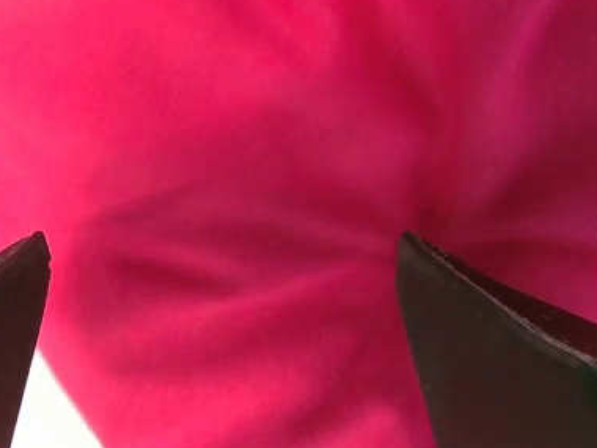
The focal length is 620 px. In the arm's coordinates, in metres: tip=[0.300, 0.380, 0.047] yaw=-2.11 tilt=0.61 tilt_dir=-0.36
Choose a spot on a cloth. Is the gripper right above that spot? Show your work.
Cloth: pixel (358, 16)
Where the gripper would land: (222, 247)
Gap right in the picture ≈ 0.031 m
Gap up in the picture ≈ 0.056 m
Picture right, in the arm's axes = (cos(yaw), sin(yaw)) = (cos(-2.11), sin(-2.11)) = (-0.513, -0.858)
Picture up, in the arm's axes = (-sin(yaw), cos(yaw)) = (0.858, -0.513)
Move = gap right · picture right + gap up · picture up = 0.031 · (-0.513, -0.858) + 0.056 · (0.858, -0.513) = (0.032, -0.055) m
New position = tip + move = (0.300, 0.380) + (0.032, -0.055) = (0.332, 0.325) m
Distance to move = √(0.032² + (-0.055)²) = 0.064 m
Lined up (within 0.02 m)? 0.064 ≥ 0.02, so no
